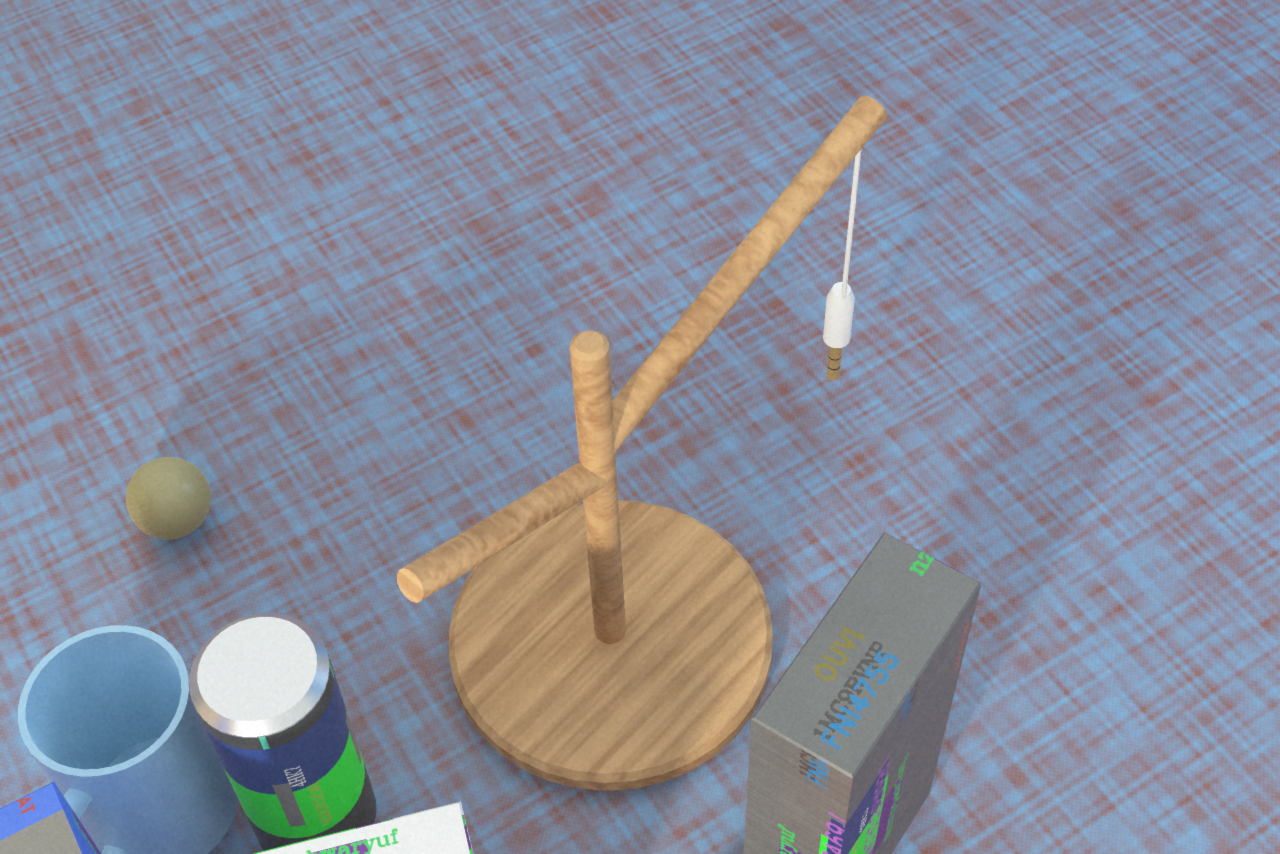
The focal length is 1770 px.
Can you estimate how wide the ball actually is? I need it in centimeters.
Answer:
approximately 3.9 centimeters
Which is closer to where the photo was taken from, the ball or the can?
Answer:
the can
What's the range from the camera to the plug? I need it in centimeters.
Answer:
approximately 83.1 centimeters
